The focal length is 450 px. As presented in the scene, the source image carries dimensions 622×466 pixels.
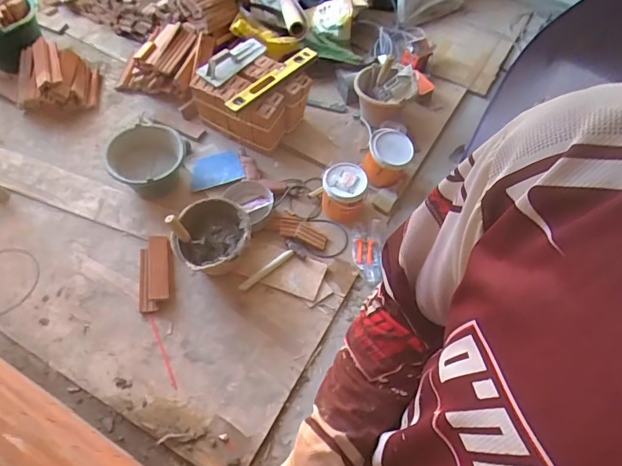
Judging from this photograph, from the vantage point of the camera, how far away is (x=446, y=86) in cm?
198.4

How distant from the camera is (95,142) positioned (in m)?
1.721

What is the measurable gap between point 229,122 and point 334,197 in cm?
50.4

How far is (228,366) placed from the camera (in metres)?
1.395

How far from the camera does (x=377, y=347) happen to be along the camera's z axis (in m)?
0.423

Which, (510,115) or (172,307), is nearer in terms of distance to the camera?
(172,307)

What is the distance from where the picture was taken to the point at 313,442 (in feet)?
1.310

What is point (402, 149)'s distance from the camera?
165.2 centimetres

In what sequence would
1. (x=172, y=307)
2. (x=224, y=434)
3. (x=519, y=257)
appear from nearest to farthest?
(x=519, y=257) → (x=224, y=434) → (x=172, y=307)

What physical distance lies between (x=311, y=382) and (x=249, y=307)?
0.318 meters

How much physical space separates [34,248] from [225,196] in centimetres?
68.6

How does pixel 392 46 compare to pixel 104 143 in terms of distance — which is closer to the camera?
pixel 104 143

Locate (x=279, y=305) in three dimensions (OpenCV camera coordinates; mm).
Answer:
(-107, 246, 1501)

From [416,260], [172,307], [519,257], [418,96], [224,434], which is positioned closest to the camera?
[519,257]

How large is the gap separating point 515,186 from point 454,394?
12.8 centimetres

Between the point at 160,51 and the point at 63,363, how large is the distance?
124.7cm

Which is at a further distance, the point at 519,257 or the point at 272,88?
the point at 272,88

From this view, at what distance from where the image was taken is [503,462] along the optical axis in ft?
0.750

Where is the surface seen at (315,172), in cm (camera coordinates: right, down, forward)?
(1.7, -24.1, 176.5)

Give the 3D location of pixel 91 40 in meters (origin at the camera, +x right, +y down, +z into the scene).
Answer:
(-1.117, -0.983, 2.275)

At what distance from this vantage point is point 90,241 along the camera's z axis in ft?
5.142

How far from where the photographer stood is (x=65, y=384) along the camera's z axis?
1.338 meters

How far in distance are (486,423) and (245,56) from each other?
65.99 inches
